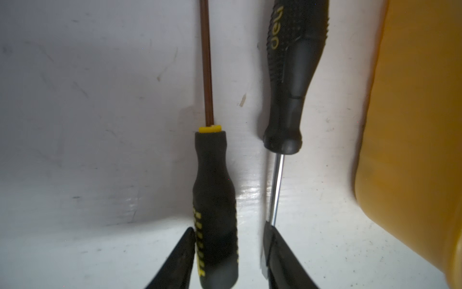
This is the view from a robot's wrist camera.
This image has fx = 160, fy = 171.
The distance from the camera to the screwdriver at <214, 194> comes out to 87 mm.
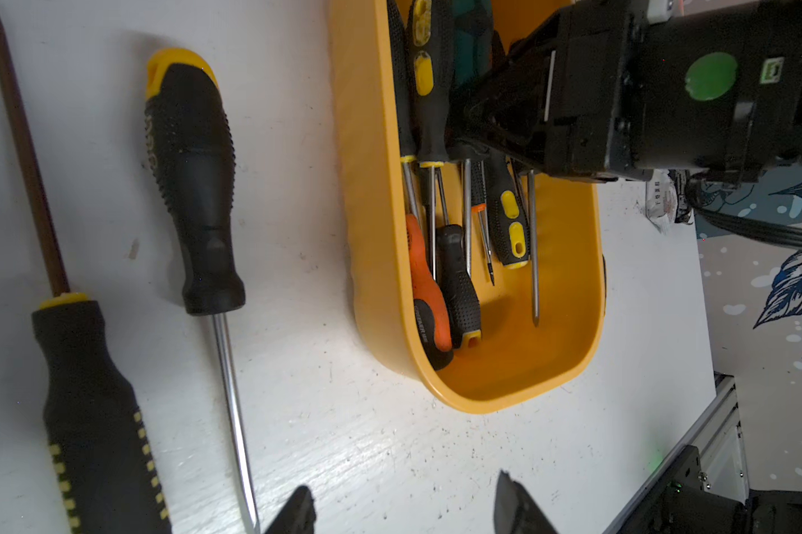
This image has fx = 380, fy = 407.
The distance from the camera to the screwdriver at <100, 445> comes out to 120 mm.
